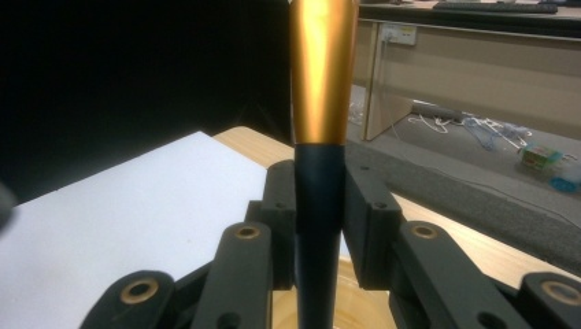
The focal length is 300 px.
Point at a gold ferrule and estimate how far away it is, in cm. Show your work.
Location: (324, 18)
Opposite edges: (292, 71), (351, 71)
Size in the image = 351 − 292 = 59 px
True size ≈ 1.6 cm
Distance from the camera = focal length × true size / size in the image = 300 × 1.6 / 59 = 8.1 cm
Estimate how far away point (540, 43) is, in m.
1.205
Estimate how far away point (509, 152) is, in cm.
179.2
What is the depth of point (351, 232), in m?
0.086
